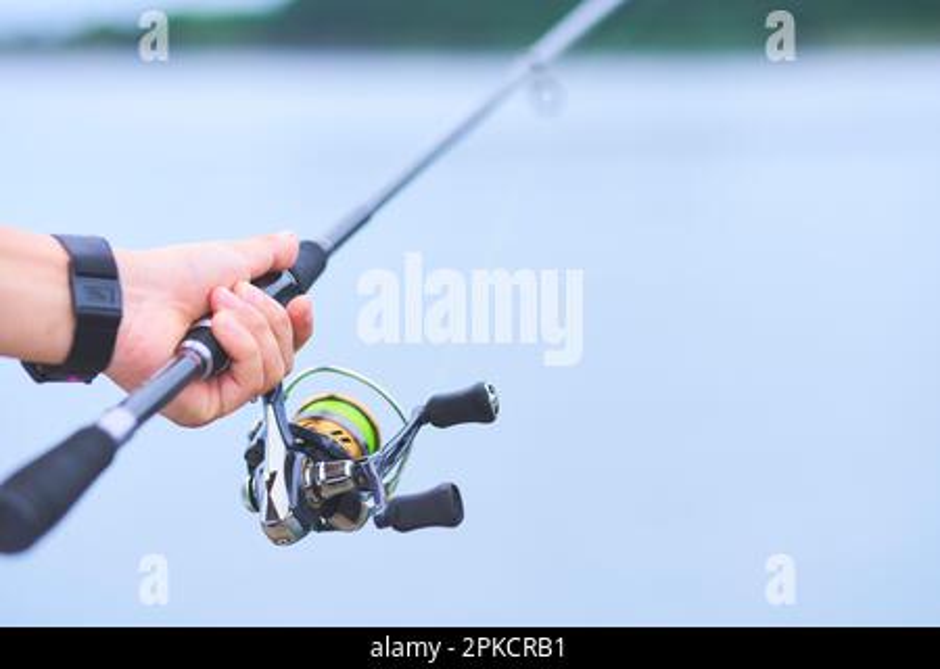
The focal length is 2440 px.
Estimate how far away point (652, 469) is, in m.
1.311
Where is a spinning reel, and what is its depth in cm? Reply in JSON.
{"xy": [347, 460], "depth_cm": 109.1}
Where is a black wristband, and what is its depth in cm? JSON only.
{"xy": [88, 310], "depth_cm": 100.8}
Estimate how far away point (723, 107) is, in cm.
138.7
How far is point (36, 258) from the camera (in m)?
1.013
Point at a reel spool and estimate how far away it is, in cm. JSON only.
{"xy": [341, 423], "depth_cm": 113.3}
